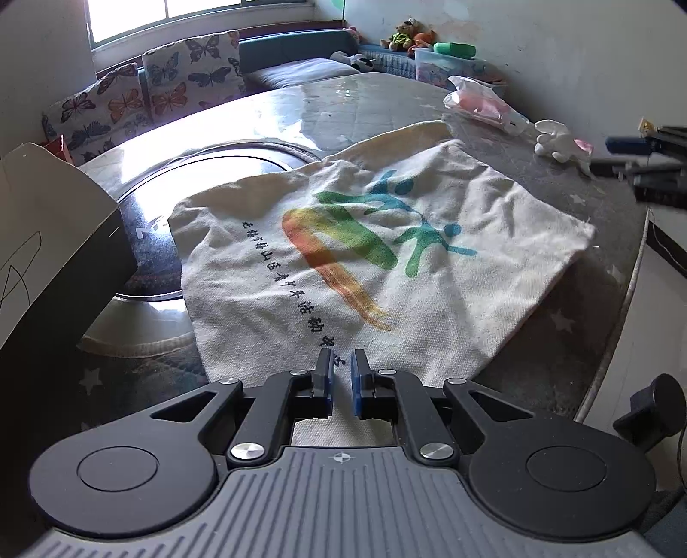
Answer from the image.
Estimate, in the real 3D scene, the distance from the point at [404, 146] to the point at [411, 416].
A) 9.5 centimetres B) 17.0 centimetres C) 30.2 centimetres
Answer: C
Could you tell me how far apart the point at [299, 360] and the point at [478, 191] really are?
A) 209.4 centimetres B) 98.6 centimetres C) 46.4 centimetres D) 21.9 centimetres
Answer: D
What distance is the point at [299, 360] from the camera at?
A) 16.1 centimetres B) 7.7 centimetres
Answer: A
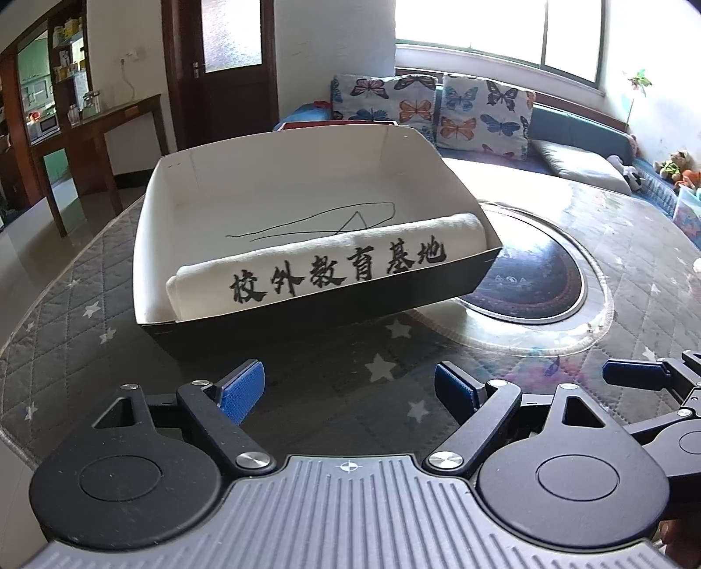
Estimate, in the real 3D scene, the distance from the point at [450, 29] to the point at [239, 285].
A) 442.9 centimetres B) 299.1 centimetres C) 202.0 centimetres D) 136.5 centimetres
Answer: B
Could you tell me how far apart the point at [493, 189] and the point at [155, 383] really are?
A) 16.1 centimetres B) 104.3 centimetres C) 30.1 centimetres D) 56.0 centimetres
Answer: D
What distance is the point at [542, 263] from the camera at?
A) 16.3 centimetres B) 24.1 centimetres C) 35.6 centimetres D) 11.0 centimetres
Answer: C
